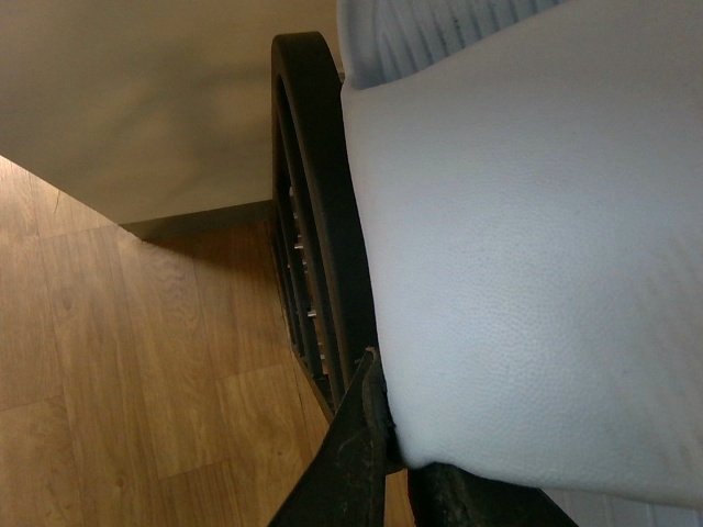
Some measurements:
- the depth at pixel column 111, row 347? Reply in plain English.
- The depth is 0.642 m.
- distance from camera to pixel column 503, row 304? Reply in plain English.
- Somewhere near 0.064 m.
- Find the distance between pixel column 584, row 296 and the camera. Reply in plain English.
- I'd estimate 0.061 m.
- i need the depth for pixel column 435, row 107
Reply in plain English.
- That's 0.078 m.
